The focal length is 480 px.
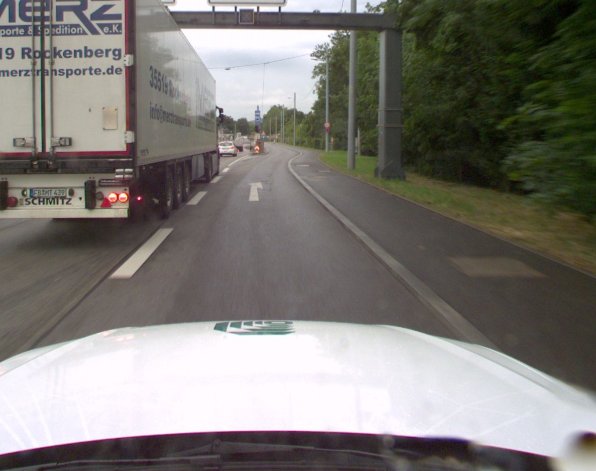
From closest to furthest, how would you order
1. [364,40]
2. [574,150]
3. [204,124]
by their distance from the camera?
1. [574,150]
2. [204,124]
3. [364,40]

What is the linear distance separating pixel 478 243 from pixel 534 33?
17.9ft

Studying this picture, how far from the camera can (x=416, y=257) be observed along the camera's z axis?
20.1 feet

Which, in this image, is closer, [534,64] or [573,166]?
[573,166]

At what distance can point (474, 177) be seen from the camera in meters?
22.1

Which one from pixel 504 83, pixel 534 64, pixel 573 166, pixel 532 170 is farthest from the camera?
pixel 504 83

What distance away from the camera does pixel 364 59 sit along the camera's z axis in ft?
95.9

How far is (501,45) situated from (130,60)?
8480 mm

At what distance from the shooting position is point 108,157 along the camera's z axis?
227 inches

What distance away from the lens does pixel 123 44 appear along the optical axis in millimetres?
5494

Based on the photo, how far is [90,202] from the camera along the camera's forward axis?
5941 millimetres

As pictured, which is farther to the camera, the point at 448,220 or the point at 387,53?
the point at 387,53

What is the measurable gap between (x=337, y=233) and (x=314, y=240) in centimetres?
70

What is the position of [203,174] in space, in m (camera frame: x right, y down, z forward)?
(-3.34, -2.10, 16.45)

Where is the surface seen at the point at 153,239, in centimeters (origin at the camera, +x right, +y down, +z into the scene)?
(-226, 5, 741)

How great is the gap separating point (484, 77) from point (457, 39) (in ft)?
5.84

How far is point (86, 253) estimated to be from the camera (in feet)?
20.4

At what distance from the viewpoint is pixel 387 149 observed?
55.0 ft

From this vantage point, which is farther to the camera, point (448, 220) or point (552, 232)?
point (448, 220)

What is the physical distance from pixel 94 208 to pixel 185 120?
549 centimetres

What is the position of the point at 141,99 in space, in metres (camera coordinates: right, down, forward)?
(-2.26, -1.90, 6.52)

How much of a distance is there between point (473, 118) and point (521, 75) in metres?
4.61

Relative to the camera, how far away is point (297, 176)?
18.5 metres
